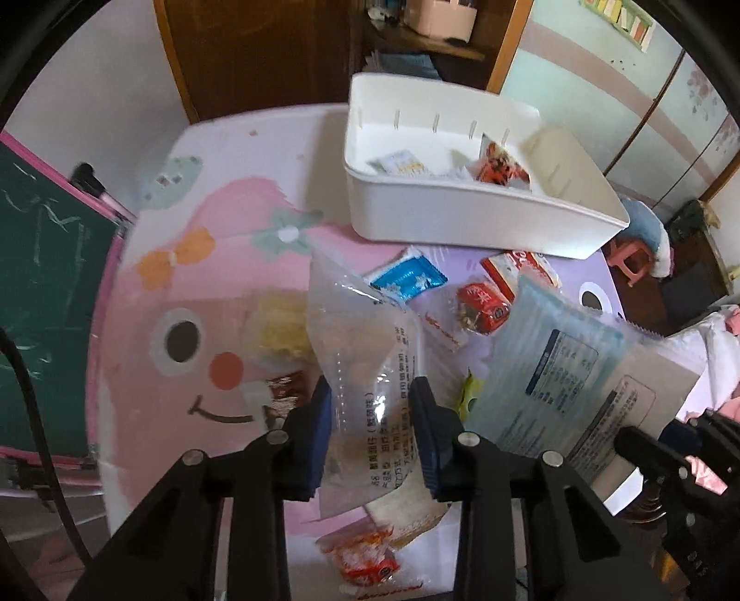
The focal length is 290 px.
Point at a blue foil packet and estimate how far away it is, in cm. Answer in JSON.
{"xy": [412, 274], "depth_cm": 24.5}
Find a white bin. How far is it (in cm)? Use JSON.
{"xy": [571, 211], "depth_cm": 20.2}
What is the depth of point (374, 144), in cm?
33.6
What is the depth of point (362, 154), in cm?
32.5
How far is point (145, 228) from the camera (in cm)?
27.5
